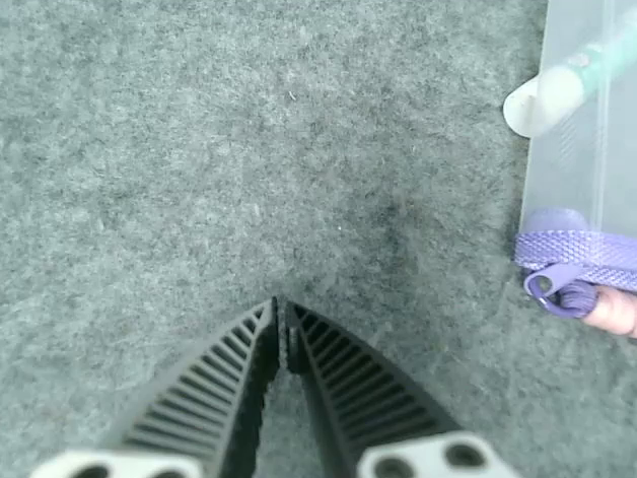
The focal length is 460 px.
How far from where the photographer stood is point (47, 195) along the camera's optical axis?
0.498 ft

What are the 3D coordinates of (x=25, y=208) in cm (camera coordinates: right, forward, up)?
(-9.6, 15.0, 1.0)

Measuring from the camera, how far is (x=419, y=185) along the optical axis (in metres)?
0.17

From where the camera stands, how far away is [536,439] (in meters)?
0.16

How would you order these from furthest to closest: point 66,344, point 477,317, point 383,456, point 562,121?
point 562,121
point 477,317
point 66,344
point 383,456

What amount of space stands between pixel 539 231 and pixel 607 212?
0.04 m

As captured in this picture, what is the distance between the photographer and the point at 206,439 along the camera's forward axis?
8.0cm

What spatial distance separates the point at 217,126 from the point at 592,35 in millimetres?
168

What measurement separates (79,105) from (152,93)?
2.5cm

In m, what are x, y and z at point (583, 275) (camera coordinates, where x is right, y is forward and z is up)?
(0.089, 0.155, -0.012)

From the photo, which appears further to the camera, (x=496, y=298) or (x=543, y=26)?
(x=543, y=26)

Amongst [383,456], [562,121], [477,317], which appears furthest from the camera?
[562,121]

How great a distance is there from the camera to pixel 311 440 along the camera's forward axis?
0.473ft

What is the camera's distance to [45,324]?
0.465 feet

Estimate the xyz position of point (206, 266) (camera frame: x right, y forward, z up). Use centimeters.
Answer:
(-3.8, 15.4, -0.9)

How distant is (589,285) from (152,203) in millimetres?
154

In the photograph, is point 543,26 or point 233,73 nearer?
point 233,73

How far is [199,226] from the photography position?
0.516ft

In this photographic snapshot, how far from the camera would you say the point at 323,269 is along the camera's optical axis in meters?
0.16

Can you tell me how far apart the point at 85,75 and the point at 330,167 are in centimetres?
9.4

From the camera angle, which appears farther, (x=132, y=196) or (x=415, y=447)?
(x=132, y=196)

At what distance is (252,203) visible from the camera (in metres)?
0.16

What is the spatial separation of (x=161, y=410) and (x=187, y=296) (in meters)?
0.07
